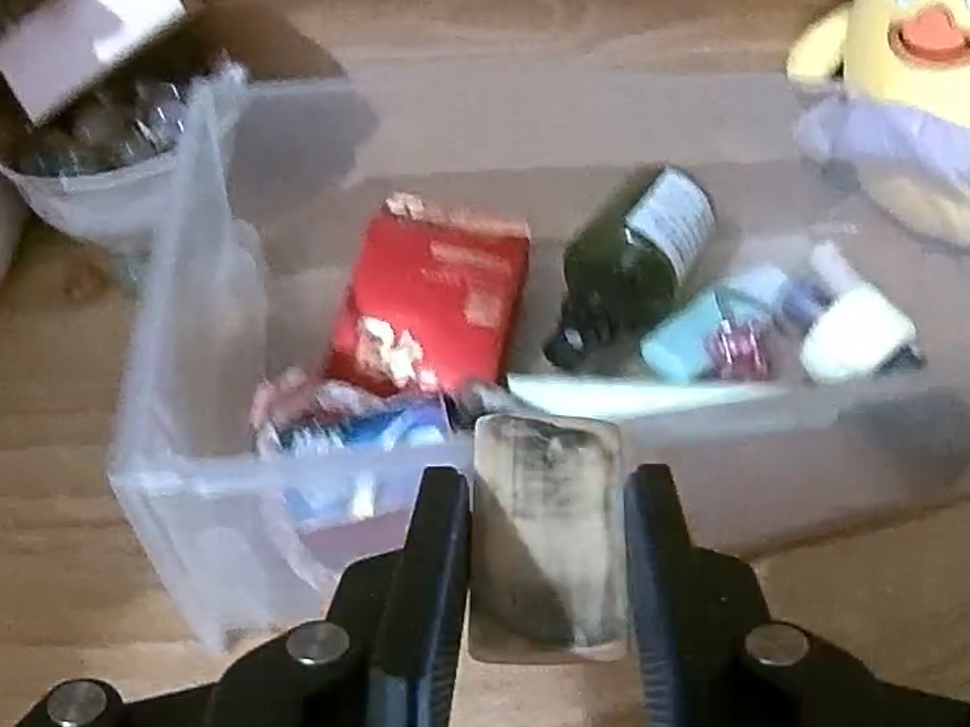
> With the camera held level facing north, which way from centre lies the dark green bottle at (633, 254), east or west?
East.
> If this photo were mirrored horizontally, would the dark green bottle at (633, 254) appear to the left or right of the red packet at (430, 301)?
Left.
